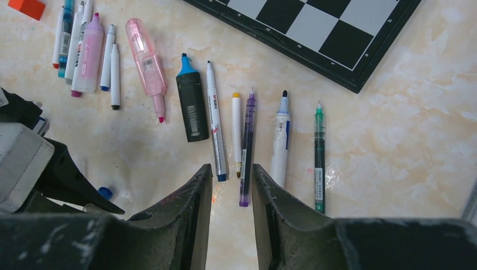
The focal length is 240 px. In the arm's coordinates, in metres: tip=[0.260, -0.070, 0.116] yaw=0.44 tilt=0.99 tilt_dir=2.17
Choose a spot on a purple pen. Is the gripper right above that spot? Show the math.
Purple pen: at (247, 143)
Spot straight below the gripper: (258, 167)
Error right in the picture: about -0.010 m
Error up in the picture: about 0.024 m
Picture right, in the arm's axes = (cos(yaw), sin(yaw)) = (cos(0.44), sin(0.44)) = (0.905, 0.426)
Picture up, in the arm's axes = (-sin(yaw), cos(yaw)) = (-0.426, 0.905)
Move = error right * picture right + error up * picture up = -0.010 * (0.905, 0.426) + 0.024 * (-0.426, 0.905) = (-0.019, 0.017) m
Target = tip + move = (0.260, -0.070) + (-0.019, 0.017) = (0.241, -0.053) m
Length of the move = sqrt((-0.019)^2 + 0.017^2) = 0.025 m
Lined up (within 0.02 m)? 0.025 >= 0.02, so no
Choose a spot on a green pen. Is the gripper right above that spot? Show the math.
Green pen: at (318, 116)
Spot straight below the gripper: (258, 167)
Error right in the picture: about 0.060 m
Error up in the picture: about 0.050 m
Picture right, in the arm's axes = (cos(yaw), sin(yaw)) = (cos(0.44), sin(0.44)) = (0.905, 0.426)
Picture up, in the arm's axes = (-sin(yaw), cos(yaw)) = (-0.426, 0.905)
Move = error right * picture right + error up * picture up = 0.060 * (0.905, 0.426) + 0.050 * (-0.426, 0.905) = (0.033, 0.071) m
Target = tip + move = (0.260, -0.070) + (0.033, 0.071) = (0.293, 0.001) m
Length of the move = sqrt(0.033^2 + 0.071^2) = 0.078 m
Lined up (within 0.02 m)? 0.078 >= 0.02, so no
